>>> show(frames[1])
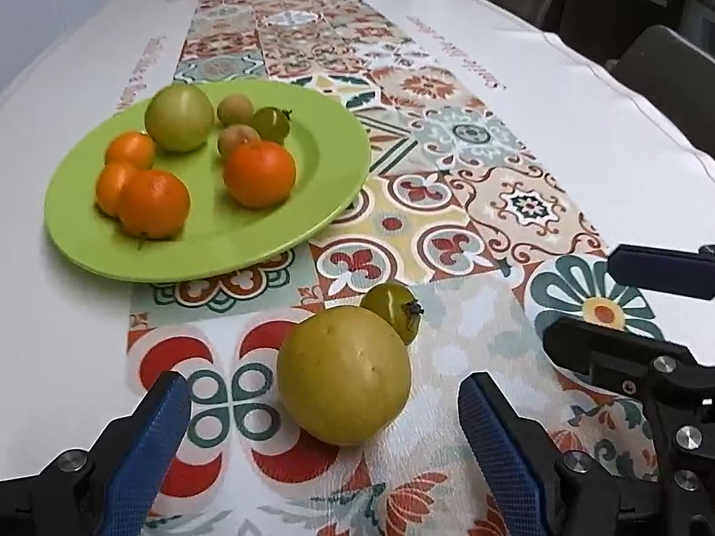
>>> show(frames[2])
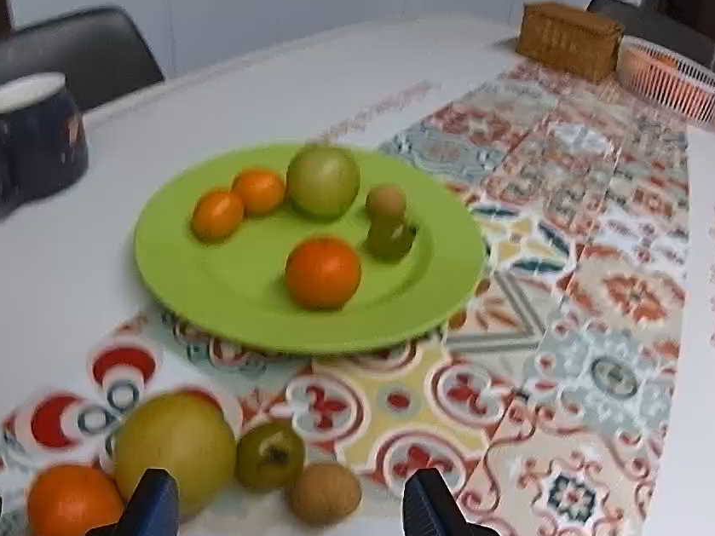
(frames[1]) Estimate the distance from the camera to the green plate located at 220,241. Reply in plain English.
Roughly 21 centimetres.

